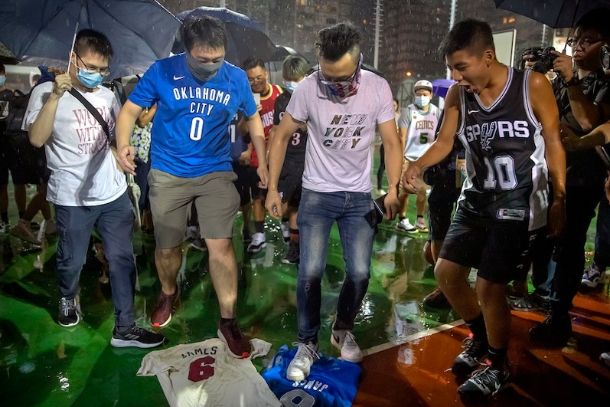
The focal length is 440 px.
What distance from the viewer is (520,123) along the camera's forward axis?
2.66 m

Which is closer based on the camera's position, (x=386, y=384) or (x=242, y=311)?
(x=386, y=384)

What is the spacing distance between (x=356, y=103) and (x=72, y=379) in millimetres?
2728

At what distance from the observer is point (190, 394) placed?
2.79 metres

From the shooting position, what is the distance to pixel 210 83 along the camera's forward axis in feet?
10.9

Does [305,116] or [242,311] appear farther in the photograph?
[242,311]

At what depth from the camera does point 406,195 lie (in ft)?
21.3

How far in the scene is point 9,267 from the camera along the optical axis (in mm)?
4998

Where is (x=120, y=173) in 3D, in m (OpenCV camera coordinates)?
(-1.53, -0.25, 3.63)

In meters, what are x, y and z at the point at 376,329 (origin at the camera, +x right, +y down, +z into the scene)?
(0.62, 1.09, 3.80)

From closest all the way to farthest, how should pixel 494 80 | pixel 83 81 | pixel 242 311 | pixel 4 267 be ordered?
1. pixel 494 80
2. pixel 83 81
3. pixel 242 311
4. pixel 4 267

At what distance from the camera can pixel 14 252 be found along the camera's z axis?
543cm

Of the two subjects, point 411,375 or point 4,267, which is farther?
point 4,267

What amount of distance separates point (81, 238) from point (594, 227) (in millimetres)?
7294

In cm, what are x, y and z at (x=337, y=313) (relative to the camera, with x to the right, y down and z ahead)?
(26, 86, 342)

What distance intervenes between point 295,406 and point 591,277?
12.5 feet

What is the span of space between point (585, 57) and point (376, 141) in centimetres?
2178

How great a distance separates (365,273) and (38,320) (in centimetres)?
290

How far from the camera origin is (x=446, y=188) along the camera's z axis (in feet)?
13.4

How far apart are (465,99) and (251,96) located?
5.40 feet

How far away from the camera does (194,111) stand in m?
3.31

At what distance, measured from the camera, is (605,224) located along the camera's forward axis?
13.7 ft

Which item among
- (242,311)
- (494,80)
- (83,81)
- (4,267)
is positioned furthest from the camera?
(4,267)
